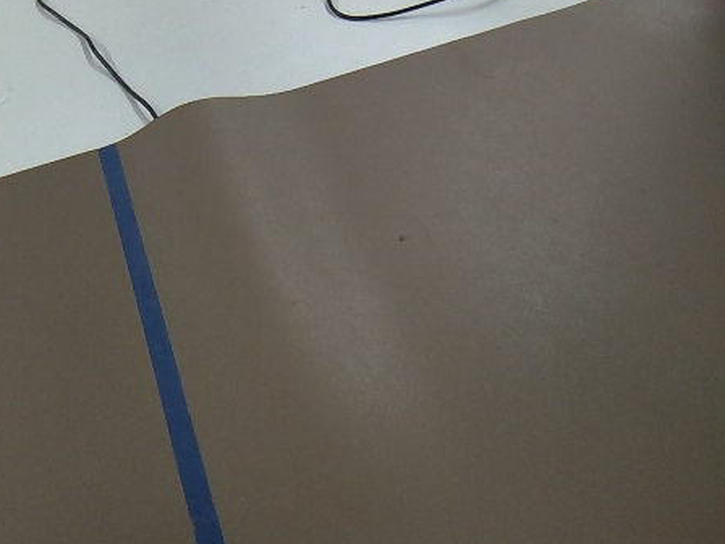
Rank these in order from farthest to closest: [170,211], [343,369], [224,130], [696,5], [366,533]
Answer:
[696,5], [224,130], [170,211], [343,369], [366,533]

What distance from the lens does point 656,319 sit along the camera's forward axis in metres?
0.323

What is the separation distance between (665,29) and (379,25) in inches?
9.68

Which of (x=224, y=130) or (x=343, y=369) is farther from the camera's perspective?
(x=224, y=130)

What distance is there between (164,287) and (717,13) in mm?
336

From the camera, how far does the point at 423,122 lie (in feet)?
1.301

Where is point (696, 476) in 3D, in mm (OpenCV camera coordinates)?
(126, 77, 283)

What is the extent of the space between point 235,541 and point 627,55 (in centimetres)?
32.1

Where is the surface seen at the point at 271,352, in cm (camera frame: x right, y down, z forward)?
(-3.9, 3.5, 32.2)

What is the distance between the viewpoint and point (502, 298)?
13.11 inches

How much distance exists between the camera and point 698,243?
34.5cm

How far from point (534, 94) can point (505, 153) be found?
0.045m

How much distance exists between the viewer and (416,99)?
406 millimetres

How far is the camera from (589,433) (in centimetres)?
29.5

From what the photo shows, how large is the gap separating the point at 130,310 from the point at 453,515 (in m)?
0.169

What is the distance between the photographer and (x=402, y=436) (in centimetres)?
29.8

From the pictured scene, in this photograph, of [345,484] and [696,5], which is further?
[696,5]

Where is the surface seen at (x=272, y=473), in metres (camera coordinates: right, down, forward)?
(-0.035, 0.079, 0.291)

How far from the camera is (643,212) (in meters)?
0.356

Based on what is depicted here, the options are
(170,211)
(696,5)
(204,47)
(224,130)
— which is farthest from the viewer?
(204,47)

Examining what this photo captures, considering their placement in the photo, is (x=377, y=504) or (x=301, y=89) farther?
(x=301, y=89)

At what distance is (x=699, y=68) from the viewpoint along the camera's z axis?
40.8cm

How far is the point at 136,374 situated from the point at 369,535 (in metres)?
0.122
